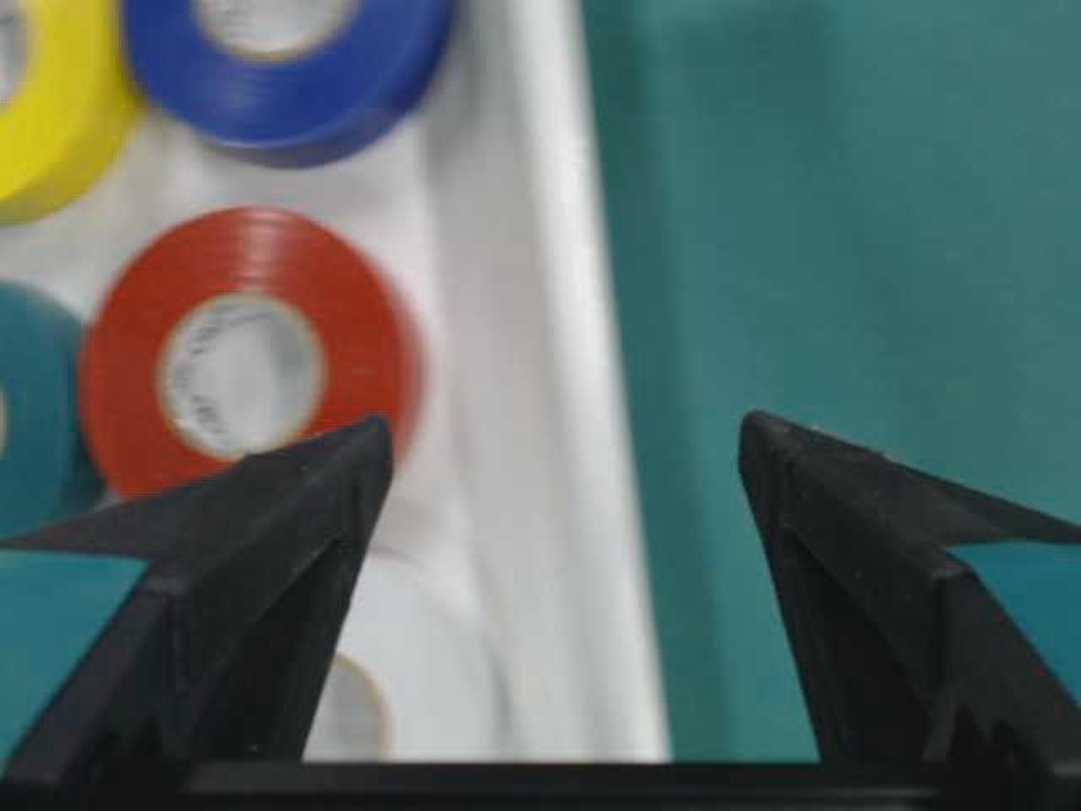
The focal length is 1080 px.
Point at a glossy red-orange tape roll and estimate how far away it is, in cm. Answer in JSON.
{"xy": [230, 271], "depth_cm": 23.1}
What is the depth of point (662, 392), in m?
0.237
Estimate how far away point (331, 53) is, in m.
0.229
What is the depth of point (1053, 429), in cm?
22.4
